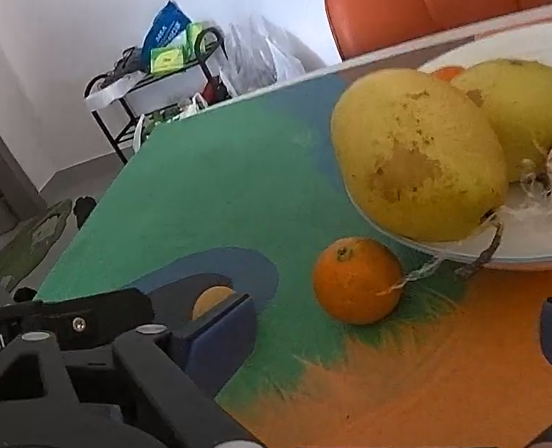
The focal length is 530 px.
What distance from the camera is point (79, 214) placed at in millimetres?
2351

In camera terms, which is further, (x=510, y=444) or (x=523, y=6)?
(x=523, y=6)

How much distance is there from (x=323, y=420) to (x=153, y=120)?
1864 mm

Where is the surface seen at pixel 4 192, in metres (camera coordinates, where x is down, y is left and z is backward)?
(-0.137, 1.528, -2.700)

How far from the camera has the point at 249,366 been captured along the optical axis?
0.812 ft

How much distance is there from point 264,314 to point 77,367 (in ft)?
0.609

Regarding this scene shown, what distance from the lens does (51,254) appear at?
2248 millimetres

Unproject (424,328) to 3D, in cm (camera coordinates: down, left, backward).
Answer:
(4.5, -6.1, -21.6)

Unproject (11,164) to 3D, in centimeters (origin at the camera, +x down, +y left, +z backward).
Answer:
(-27.2, 142.8, -259.3)

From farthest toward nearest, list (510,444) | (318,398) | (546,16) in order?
(546,16), (318,398), (510,444)

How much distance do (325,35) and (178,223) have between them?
66.87 inches

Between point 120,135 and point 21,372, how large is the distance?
2.346 m

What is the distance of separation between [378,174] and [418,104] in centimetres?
2.9

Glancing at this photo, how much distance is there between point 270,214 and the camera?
33.8 cm

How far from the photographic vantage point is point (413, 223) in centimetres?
18.7

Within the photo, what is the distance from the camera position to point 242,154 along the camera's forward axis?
1.388 ft

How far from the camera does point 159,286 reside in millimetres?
333

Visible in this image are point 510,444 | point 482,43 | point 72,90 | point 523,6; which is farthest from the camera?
point 72,90

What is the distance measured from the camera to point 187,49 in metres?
1.910

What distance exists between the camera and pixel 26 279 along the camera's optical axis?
2.193 metres

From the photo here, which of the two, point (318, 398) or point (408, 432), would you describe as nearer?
point (408, 432)
